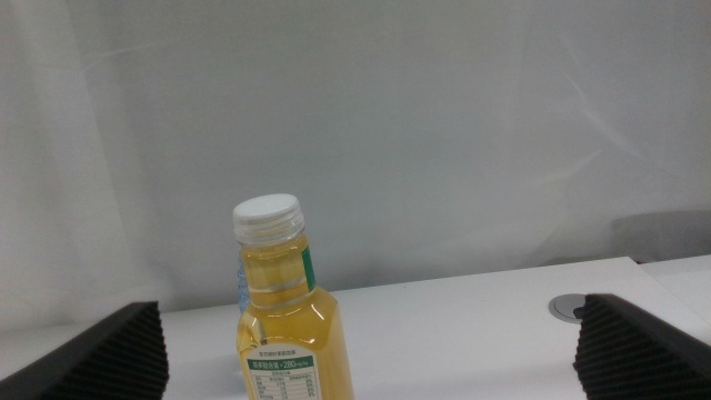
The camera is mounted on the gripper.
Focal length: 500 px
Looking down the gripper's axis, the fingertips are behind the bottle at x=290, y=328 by 14.5 centimetres.
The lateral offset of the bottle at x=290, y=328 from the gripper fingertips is 4.3 centimetres to the left.
